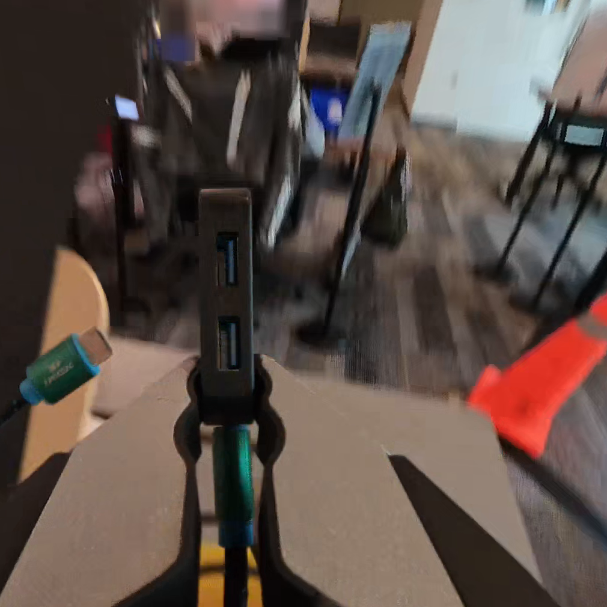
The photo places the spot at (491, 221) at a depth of 3942 millimetres.
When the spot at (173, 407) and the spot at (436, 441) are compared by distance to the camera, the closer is the spot at (173, 407).
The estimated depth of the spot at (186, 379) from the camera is 116 millimetres.
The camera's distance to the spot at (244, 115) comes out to 1749 millimetres.
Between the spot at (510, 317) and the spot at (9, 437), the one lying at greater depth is the spot at (510, 317).
